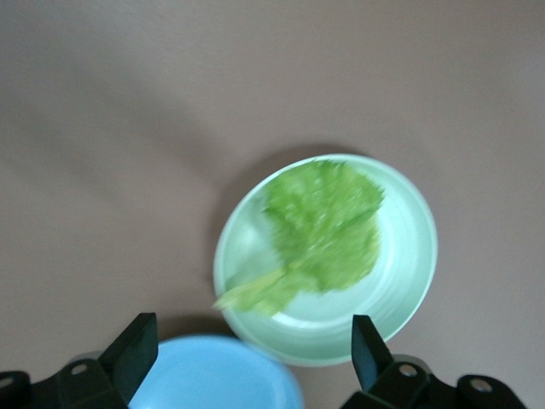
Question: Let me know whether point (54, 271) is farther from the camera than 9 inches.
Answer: yes

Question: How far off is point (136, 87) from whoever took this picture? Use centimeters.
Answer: roughly 25.6 centimeters

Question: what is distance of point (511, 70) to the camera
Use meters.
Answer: roughly 0.293 meters

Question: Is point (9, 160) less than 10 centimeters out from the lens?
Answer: no

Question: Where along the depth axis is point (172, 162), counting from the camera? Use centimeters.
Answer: roughly 27.3 centimeters

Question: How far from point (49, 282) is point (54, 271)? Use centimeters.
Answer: roughly 1.1 centimeters

